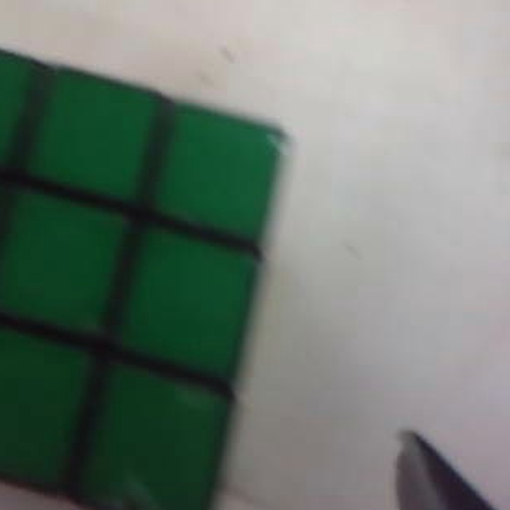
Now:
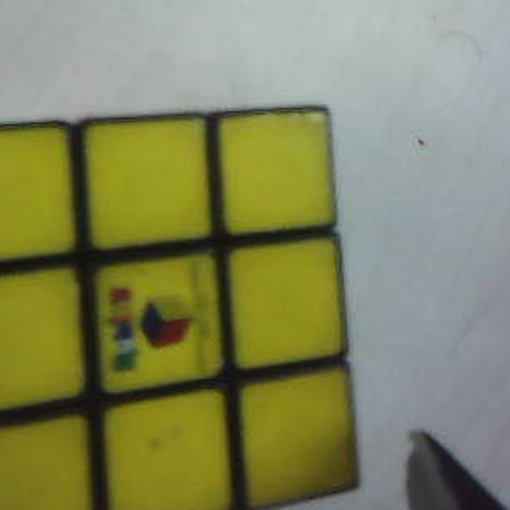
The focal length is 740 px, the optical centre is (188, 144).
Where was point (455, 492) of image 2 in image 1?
on the gripper
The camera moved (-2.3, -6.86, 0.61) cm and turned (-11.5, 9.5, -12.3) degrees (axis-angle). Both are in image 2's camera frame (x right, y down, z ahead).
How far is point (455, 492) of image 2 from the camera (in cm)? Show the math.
In image 1: it moves with the camera, so can't triangulate
Depth ≈ 8.2 cm
